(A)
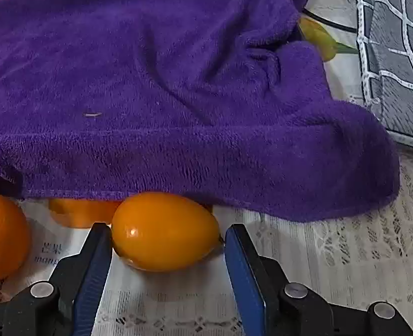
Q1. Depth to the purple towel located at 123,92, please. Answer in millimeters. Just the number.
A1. 179

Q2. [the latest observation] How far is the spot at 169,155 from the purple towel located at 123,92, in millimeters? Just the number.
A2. 80

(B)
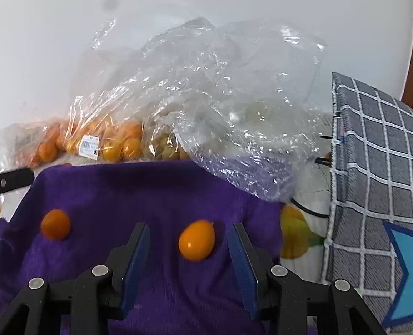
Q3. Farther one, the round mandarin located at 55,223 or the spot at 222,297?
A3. round mandarin located at 55,223

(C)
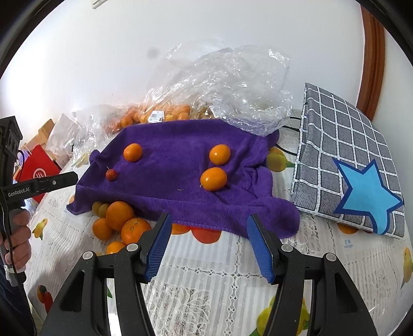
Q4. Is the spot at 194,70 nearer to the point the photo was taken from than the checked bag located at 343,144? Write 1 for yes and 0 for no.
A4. 0

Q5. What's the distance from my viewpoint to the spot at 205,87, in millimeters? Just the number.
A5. 358

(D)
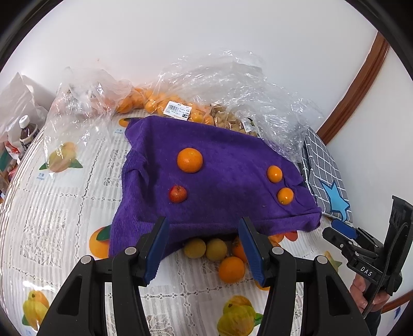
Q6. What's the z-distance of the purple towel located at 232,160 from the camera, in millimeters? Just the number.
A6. 311

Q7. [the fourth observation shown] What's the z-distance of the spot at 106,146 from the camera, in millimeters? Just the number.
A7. 231

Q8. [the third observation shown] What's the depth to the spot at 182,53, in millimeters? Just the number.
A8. 346

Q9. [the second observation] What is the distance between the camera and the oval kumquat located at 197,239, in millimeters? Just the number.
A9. 187

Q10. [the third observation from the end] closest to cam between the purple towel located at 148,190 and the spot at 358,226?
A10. spot at 358,226

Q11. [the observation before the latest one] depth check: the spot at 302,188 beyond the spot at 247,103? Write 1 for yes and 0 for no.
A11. 0

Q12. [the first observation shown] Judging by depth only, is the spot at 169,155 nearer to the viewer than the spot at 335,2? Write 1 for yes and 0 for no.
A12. 1

